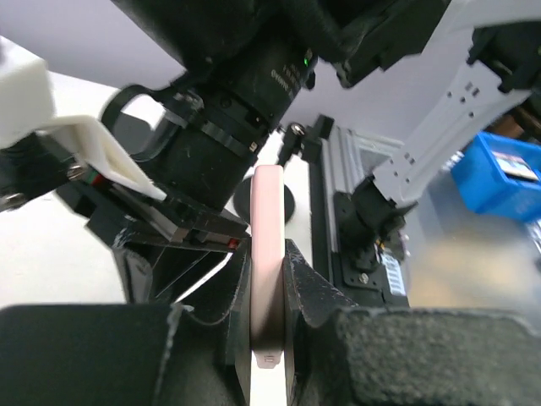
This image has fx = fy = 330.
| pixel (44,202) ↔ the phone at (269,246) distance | 19 inches |
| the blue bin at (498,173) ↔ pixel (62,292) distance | 32 inches |
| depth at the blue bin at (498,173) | 27 inches |
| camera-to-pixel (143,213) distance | 6 inches |
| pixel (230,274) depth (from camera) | 4 inches |
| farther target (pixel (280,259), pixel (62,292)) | pixel (62,292) |
